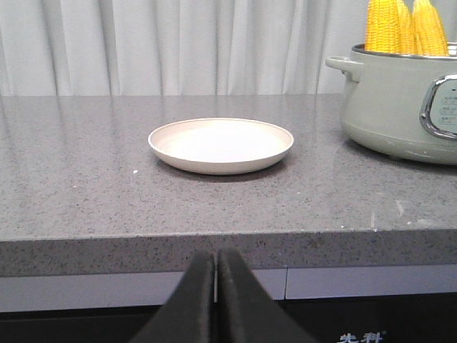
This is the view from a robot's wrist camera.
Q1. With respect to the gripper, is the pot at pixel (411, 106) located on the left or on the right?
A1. It's right for the pot at pixel (411, 106).

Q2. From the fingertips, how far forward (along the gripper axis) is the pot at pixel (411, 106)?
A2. About 36.2 cm.

